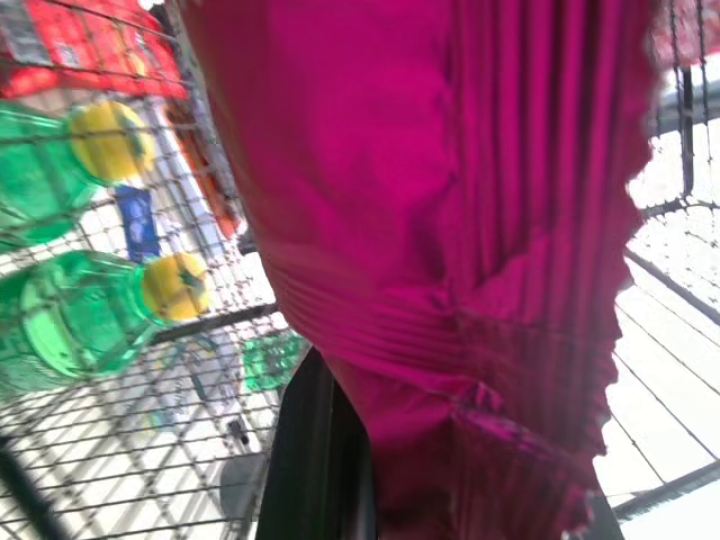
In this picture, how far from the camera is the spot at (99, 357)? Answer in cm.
19.8 centimeters
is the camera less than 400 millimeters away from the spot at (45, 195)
yes
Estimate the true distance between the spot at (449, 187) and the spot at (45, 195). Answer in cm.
18.8 centimeters
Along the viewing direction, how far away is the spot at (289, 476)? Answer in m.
0.061 meters
